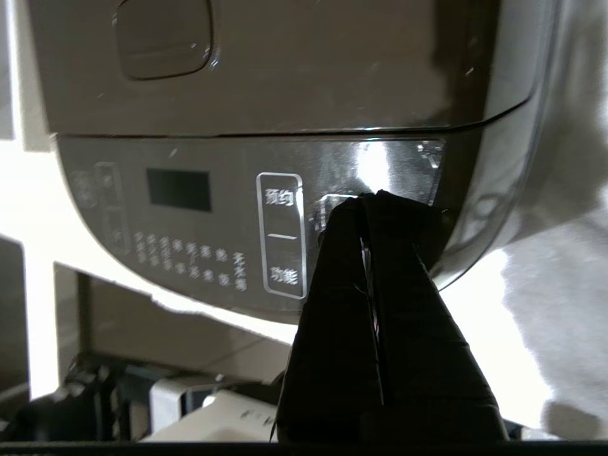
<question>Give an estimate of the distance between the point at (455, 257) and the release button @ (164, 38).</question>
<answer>13.3 cm.</answer>
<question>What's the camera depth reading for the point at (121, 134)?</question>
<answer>19.2 cm.</answer>
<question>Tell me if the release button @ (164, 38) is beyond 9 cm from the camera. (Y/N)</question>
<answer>Y.</answer>
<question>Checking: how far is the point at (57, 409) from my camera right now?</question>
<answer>54.1 cm.</answer>
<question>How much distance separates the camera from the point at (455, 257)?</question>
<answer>12.7 cm.</answer>
